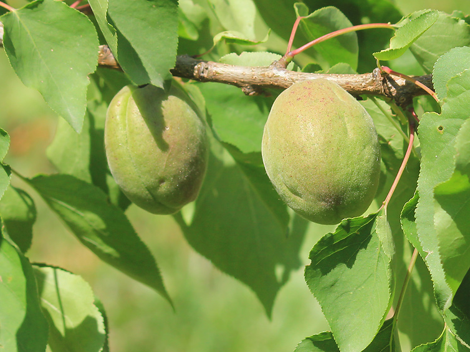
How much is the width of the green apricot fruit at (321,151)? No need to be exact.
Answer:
4 cm
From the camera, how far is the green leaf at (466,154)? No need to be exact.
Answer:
24 cm
